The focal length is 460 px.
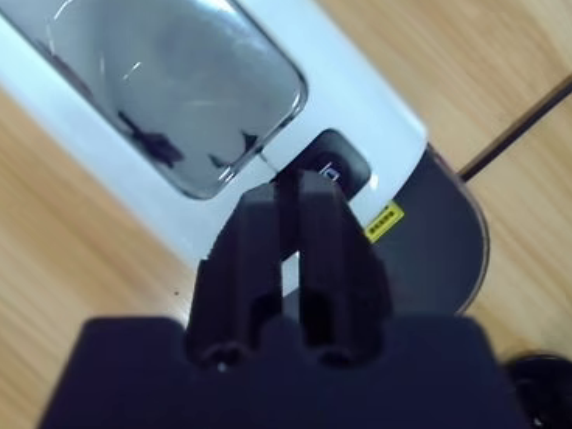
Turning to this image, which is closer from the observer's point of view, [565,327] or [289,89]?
[289,89]

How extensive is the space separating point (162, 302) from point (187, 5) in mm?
279

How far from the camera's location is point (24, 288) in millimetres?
359

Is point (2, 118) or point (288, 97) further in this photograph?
point (2, 118)

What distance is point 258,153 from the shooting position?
13.3 centimetres

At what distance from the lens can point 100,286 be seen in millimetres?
362

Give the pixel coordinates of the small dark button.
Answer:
(331, 163)

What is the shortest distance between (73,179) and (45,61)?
23.6 cm

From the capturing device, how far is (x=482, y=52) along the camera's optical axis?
13.72 inches

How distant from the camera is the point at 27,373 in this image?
1.213ft

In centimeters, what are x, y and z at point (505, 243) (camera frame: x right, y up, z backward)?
(17.6, -2.3, -37.3)

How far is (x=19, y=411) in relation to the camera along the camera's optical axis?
14.73 inches

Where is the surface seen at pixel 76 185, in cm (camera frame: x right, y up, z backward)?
(-15.9, 2.2, -34.9)

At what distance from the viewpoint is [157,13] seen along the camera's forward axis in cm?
12.9

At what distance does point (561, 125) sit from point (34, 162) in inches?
15.94

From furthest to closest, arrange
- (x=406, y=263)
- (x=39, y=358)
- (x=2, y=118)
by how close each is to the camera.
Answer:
(x=39, y=358) > (x=2, y=118) > (x=406, y=263)

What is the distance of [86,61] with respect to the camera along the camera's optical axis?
131 mm

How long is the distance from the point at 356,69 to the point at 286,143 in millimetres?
35
